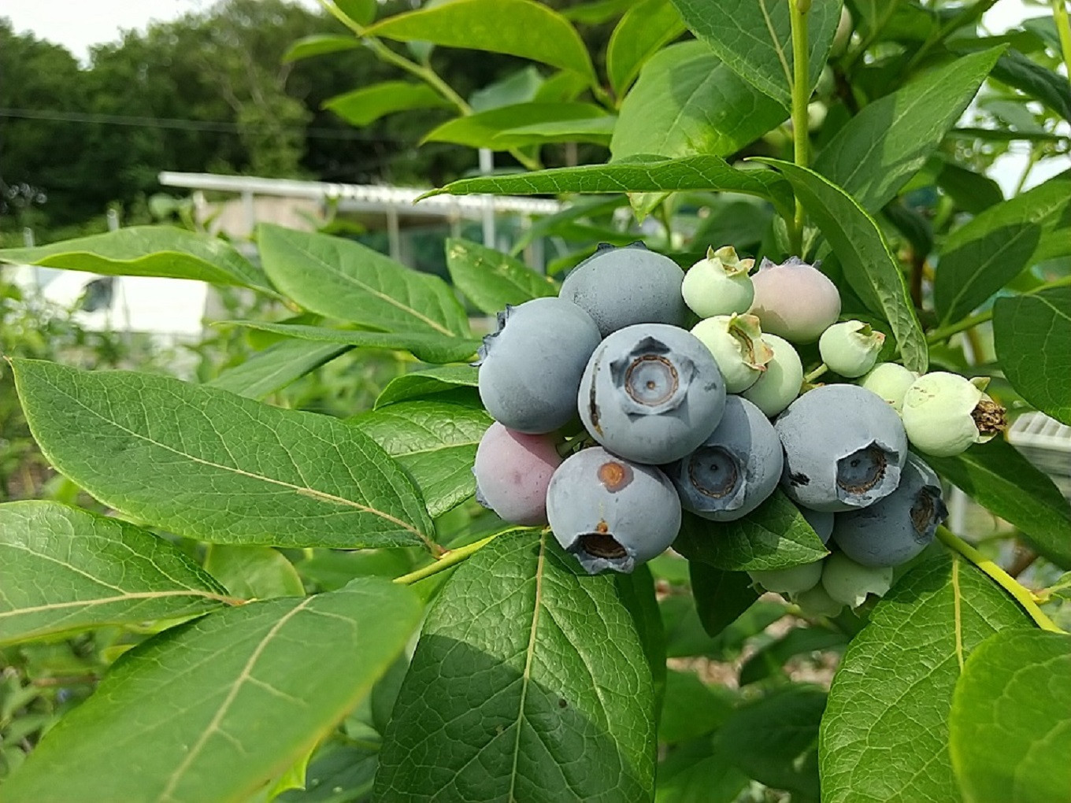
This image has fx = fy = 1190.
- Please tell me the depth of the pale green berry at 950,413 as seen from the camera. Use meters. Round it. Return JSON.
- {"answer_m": 0.15}
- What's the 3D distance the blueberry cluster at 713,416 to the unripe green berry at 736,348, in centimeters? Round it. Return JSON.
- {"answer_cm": 1}
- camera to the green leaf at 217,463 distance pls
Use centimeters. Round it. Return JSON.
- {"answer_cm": 15}
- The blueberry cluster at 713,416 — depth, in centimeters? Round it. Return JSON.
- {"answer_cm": 14}
